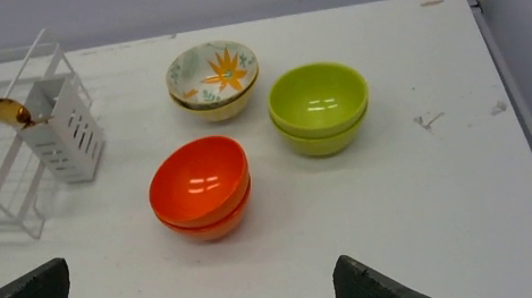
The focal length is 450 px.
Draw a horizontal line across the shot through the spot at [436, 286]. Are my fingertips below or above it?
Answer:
above
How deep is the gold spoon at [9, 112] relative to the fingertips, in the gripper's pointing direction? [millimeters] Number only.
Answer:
281
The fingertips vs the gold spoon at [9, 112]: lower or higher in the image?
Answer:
lower
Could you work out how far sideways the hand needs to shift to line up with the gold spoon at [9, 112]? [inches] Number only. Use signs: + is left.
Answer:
7.9
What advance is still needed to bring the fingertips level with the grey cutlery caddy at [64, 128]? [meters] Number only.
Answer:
0.323
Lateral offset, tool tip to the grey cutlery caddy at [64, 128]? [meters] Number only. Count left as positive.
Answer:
0.167
